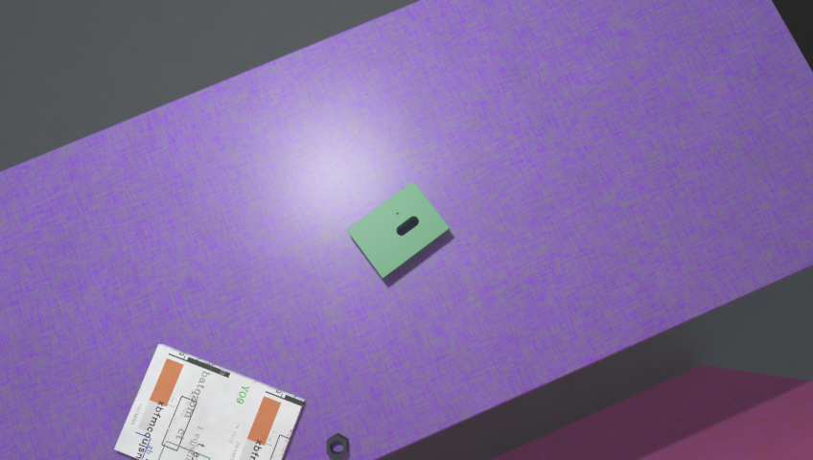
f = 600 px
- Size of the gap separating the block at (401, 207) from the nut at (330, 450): 199 mm
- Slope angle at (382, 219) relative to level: 0 deg
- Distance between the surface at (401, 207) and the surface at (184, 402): 366 mm
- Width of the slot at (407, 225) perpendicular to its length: 13 mm
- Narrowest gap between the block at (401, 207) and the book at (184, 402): 180 mm
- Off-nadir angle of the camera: 9 deg
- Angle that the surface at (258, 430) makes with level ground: 0 deg
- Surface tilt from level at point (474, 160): 0 deg
